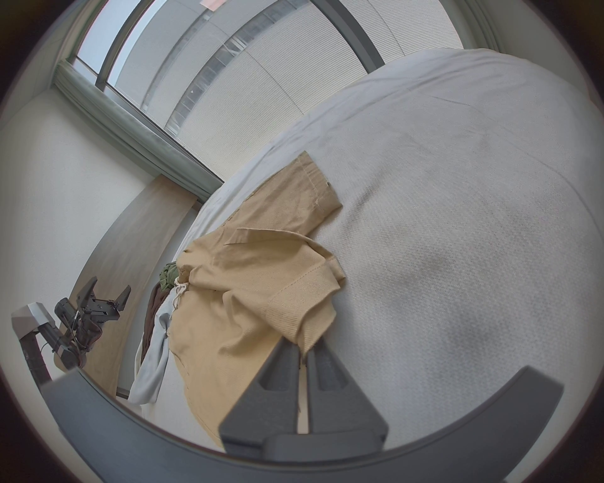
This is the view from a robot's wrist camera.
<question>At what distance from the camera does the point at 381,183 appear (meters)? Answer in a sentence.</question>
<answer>The z-distance from the camera to the point at 381,183 is 0.147 meters.</answer>
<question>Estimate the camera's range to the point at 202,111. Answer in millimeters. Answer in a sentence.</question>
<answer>The camera is separated from the point at 202,111 by 843 millimeters.</answer>
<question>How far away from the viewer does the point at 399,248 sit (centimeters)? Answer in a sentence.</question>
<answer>Measured from the camera, the point at 399,248 is 10.5 centimeters away.</answer>
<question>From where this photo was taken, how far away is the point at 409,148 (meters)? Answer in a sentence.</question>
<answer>The z-distance from the camera to the point at 409,148 is 0.145 meters.</answer>
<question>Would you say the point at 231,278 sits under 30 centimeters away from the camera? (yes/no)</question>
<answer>Yes.</answer>
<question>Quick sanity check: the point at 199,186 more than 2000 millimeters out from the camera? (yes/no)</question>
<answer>No.</answer>
